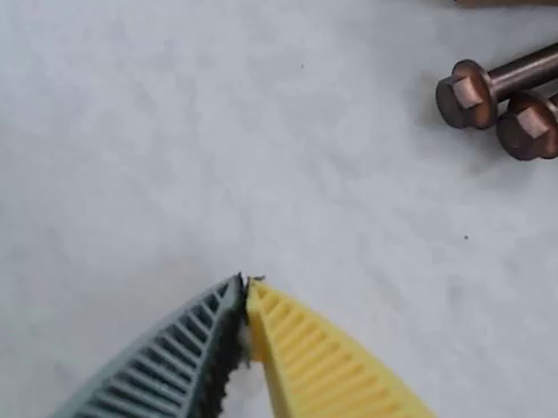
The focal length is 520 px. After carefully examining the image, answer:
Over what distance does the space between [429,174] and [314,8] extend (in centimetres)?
6.7

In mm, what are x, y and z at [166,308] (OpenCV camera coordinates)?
(-33, 29, 151)

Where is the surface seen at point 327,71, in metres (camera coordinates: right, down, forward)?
(0.015, -0.044, 0.163)

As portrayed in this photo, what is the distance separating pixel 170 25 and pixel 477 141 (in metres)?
0.106

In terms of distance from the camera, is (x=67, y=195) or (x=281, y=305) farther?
(x=67, y=195)

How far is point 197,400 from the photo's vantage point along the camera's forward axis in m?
0.090

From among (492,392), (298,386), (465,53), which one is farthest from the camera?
(465,53)

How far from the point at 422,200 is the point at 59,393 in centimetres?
11.8

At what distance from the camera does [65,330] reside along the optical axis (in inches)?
6.01

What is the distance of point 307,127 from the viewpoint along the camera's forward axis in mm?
159

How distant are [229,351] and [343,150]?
0.072 metres

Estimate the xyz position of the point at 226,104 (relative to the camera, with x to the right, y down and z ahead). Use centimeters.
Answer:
(-1.7, -3.3, 16.4)

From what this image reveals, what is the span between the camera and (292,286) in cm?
14.8

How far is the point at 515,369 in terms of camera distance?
0.450ft

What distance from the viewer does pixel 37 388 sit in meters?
0.150

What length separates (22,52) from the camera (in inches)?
6.99

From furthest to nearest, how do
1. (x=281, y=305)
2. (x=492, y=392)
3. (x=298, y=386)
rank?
(x=492, y=392) > (x=281, y=305) > (x=298, y=386)

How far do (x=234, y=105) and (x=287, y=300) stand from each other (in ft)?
0.240

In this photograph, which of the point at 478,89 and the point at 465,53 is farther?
the point at 465,53

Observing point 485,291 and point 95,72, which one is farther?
point 95,72

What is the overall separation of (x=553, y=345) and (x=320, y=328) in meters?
0.071

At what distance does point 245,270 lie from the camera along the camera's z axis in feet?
0.496

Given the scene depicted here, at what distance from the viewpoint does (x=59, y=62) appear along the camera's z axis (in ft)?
0.574
